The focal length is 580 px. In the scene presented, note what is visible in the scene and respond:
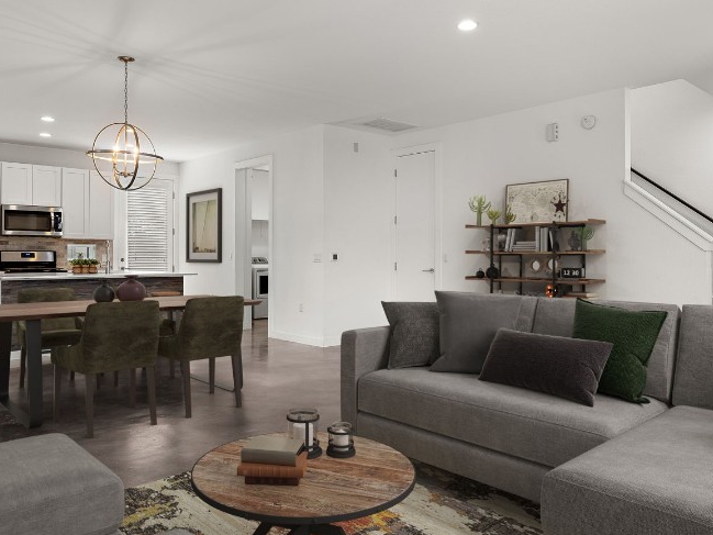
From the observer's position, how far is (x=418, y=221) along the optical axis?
7.26 m

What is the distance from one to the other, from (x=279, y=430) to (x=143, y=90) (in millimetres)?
3685

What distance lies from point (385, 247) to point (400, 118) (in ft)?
5.68

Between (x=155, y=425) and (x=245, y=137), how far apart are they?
15.8 ft

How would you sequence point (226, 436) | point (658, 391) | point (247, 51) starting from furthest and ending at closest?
point (247, 51)
point (226, 436)
point (658, 391)

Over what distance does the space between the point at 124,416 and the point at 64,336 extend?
1315mm

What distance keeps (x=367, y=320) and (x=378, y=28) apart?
416 cm

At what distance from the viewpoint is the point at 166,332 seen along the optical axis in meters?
5.12

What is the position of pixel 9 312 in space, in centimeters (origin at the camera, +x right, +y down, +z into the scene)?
(-231, 30, 402)

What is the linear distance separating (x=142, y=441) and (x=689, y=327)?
3027mm

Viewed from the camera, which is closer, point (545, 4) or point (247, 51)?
point (545, 4)

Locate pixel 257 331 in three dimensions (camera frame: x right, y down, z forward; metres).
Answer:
(-1.38, 0.90, 8.34)

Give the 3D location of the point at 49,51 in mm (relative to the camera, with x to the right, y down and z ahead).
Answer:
(-2317, -1651, 4546)

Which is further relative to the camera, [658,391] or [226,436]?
[226,436]

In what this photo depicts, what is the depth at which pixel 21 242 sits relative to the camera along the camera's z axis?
8.42 m

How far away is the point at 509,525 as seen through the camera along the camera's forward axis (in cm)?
230

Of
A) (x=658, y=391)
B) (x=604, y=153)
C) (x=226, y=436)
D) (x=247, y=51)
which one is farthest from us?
(x=604, y=153)

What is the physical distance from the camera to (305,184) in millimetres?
7210

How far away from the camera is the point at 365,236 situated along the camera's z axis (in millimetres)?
7394

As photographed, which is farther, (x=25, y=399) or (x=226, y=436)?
(x=25, y=399)

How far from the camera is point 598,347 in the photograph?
2520 mm

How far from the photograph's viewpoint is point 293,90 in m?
5.54

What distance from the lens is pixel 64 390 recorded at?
492cm
